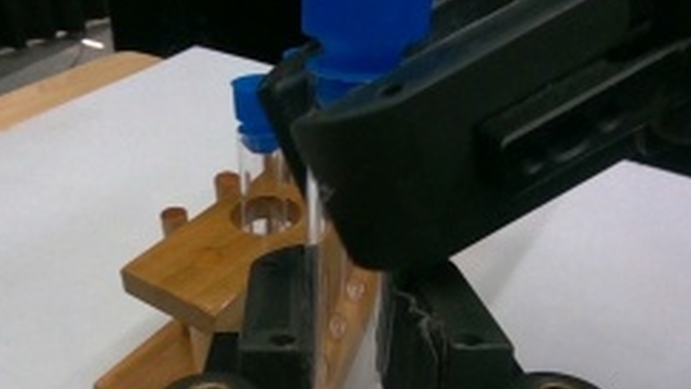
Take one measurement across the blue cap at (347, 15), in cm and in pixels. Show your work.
Real span ≈ 1.3 cm
Edges: (302, 15), (427, 15)
Span in the image = 427 − 302 = 125 px
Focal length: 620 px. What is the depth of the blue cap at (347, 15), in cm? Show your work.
Distance = focal length × real span ÷ span in the image = 620 × 1.3 ÷ 125 = 6.4 cm
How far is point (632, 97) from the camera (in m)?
0.075
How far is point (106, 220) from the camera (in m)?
0.343
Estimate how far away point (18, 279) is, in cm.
30.3
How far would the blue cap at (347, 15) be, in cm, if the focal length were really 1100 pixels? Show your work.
Distance = focal length × real span ÷ span in the image = 1100 × 1.3 ÷ 125 = 11.4 cm
